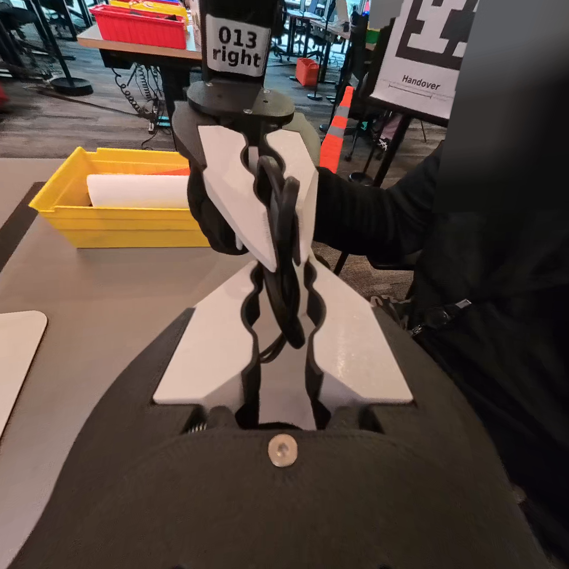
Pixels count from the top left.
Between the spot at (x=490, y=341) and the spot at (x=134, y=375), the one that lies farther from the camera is the spot at (x=490, y=341).
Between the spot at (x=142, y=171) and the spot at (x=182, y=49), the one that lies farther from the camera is the spot at (x=182, y=49).
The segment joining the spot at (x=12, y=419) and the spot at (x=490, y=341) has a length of 581 mm.
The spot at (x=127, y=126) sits 2362 mm from the camera.
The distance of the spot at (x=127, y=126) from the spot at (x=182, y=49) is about 1514 mm.
